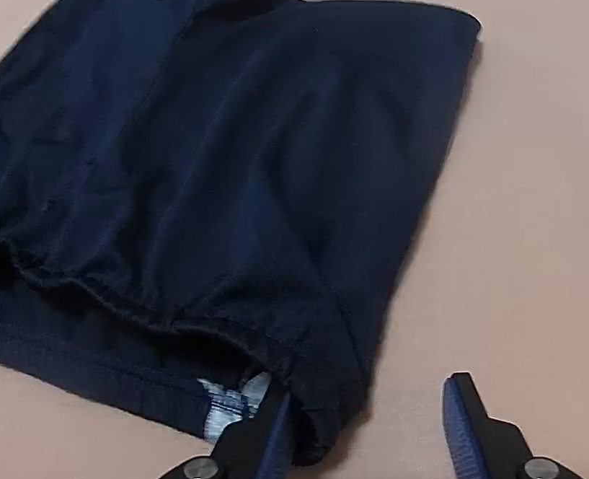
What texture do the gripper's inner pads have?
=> Fine ridges
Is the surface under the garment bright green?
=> No, it's pinkish beige.
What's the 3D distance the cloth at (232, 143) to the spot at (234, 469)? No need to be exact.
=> It's about 128 millimeters.
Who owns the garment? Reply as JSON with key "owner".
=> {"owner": "can't tell from the photo"}
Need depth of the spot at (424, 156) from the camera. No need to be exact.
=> Close to 177 millimeters.
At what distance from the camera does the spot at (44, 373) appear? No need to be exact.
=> 134 millimeters, roughly.
